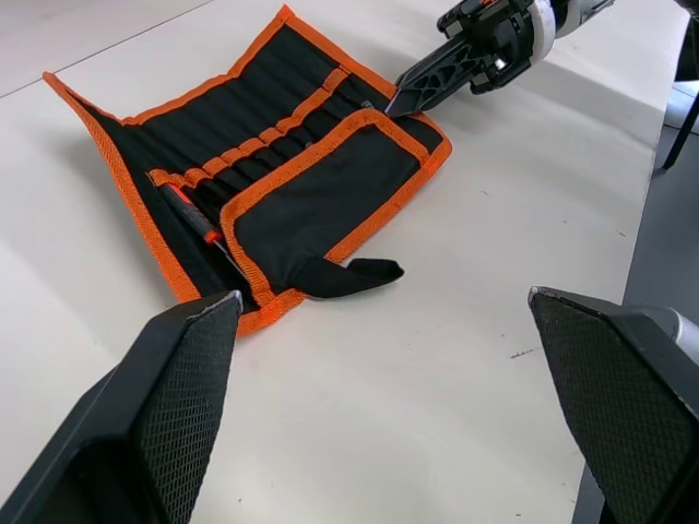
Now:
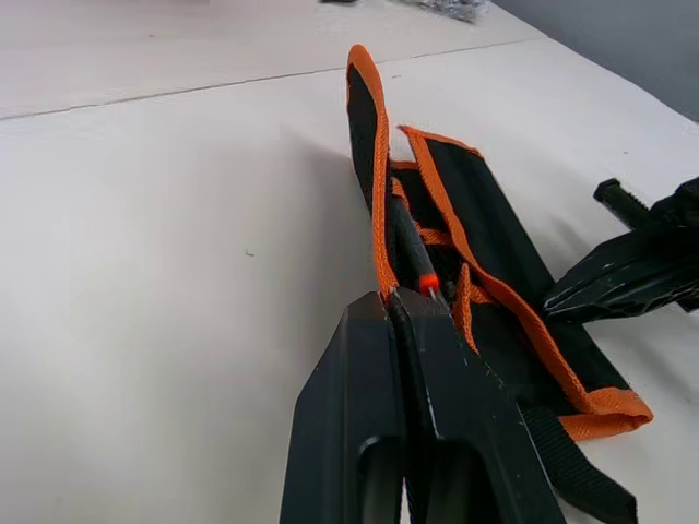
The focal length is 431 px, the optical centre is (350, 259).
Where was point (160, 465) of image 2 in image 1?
[129, 293]
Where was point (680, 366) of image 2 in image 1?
[481, 174]
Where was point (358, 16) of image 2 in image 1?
out of view
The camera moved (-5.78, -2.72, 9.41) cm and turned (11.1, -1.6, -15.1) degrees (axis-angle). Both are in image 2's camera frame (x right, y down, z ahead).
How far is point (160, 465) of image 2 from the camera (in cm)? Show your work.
Match in image 1: (129, 293)
Lens distortion: small
Without the rotation = (129, 293) rotated by (-11.1, 1.6, 15.1) degrees = (127, 319)
Shift in y = 319 - 465 = -146 px
Pixels from centre = 319 - 259 = 60 px
Depth = (focal length * move down - pixels from centre * move ahead) / shift = (431 * (-2.72) - 60 * 9.41) / (-146) = (-1172.32 - 564.6) / (-146) = -1736.92 / (-146) = 11.9 cm
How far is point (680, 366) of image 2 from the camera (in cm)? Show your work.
Match in image 1: (481, 174)
Lens distortion: small
Without the rotation = (481, 174) rotated by (-11.1, 1.6, 15.1) degrees = (499, 296)
Shift in x = 499 - 680 = -181 px
Pixels from centre = 499 - 350 = 149 px
Depth = (focal length * move right - pixels from centre * move ahead) / shift = (431 * (-5.78) - 149 * 9.41) / (-181) = (-2491.18 - 1402.09) / (-181) = -3893.27 / (-181) = 21.5 cm
